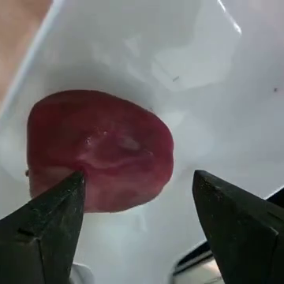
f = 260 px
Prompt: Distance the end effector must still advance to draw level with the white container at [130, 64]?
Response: The white container at [130, 64]: 0.06 m.

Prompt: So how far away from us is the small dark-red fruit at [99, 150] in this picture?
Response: I'd say 0.12 m.

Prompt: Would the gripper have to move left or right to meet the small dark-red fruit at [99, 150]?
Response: Easy: left.

